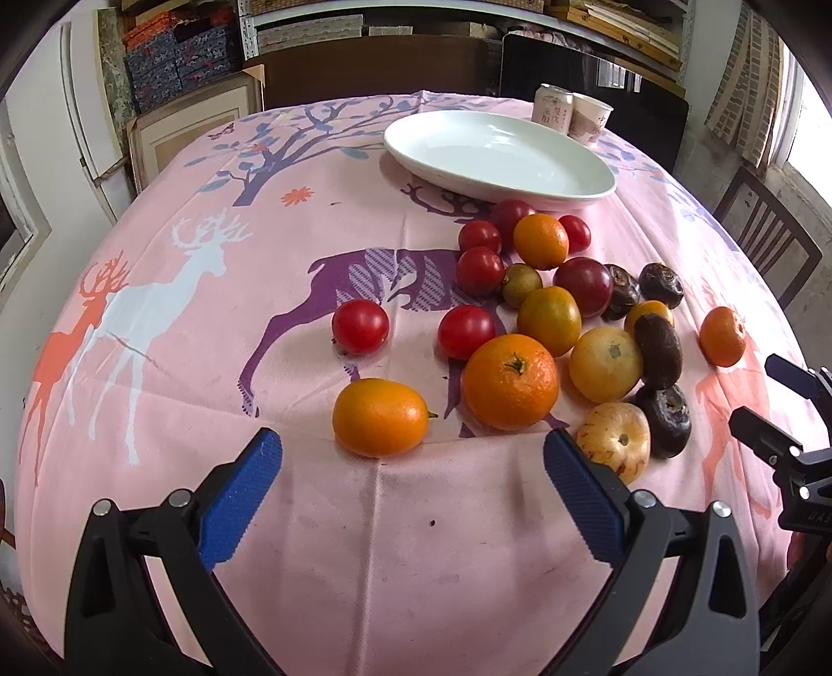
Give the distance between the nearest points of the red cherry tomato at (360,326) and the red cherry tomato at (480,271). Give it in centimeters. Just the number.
5
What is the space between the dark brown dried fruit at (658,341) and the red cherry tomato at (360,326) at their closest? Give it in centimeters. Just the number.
13
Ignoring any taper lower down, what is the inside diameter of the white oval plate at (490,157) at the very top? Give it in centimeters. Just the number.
24
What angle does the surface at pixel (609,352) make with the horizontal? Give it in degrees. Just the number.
8
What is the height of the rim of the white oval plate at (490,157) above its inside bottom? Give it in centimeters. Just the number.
3
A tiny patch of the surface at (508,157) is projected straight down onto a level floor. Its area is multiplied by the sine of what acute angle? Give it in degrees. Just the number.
88
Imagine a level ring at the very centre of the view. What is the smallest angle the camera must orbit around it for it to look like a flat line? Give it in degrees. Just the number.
55
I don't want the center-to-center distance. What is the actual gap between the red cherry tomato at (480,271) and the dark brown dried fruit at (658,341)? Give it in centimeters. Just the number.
8
